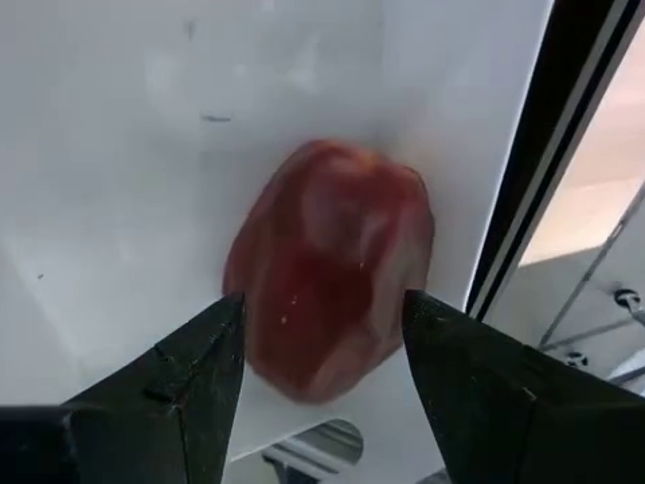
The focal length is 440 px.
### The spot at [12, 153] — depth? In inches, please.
4.5 inches

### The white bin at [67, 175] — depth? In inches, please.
4.9 inches

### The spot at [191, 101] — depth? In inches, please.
5.0 inches

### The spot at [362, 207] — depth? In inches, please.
4.8 inches

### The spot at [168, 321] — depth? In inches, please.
7.1 inches

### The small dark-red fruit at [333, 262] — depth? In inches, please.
4.9 inches

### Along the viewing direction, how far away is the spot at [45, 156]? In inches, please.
4.7 inches

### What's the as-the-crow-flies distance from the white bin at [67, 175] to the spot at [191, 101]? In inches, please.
1.7 inches

